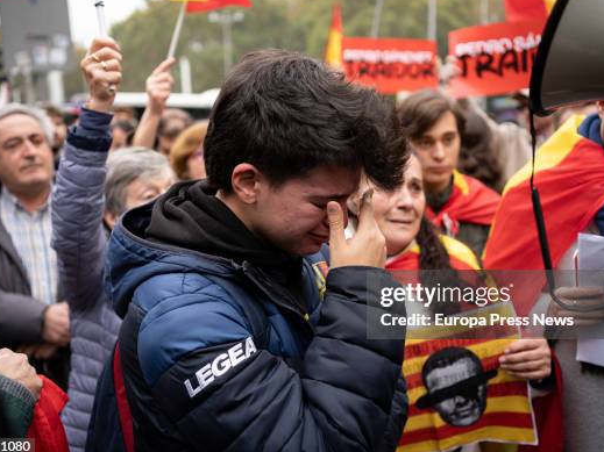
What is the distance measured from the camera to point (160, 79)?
3299 millimetres

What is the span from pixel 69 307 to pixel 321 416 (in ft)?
5.90

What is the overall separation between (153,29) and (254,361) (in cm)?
5057

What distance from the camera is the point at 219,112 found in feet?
5.08

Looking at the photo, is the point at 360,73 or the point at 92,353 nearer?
the point at 92,353

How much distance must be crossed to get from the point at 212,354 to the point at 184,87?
3594 centimetres

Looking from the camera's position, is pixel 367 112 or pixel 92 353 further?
pixel 92 353

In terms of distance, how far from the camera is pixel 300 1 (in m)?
52.9

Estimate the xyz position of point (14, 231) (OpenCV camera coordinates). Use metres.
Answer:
(-1.33, 0.03, 3.48)

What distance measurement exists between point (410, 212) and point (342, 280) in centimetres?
125

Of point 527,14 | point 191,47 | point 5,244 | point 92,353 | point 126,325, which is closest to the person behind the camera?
point 126,325

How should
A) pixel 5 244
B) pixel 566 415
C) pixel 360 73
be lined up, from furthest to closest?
pixel 360 73
pixel 5 244
pixel 566 415

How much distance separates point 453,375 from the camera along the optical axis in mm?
2168

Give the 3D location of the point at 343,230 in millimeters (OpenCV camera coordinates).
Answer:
(84, 9, 1514)

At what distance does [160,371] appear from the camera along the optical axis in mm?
1369

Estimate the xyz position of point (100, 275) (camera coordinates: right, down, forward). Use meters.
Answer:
(-0.76, 0.19, 2.83)

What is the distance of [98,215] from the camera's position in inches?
107

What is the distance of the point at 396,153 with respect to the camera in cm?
160

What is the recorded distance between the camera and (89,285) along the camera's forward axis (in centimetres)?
282

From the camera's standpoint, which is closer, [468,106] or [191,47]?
[468,106]

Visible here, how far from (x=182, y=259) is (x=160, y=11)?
50833mm

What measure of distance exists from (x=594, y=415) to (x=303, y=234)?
3.92 ft

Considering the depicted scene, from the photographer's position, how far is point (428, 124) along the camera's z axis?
12.4 feet
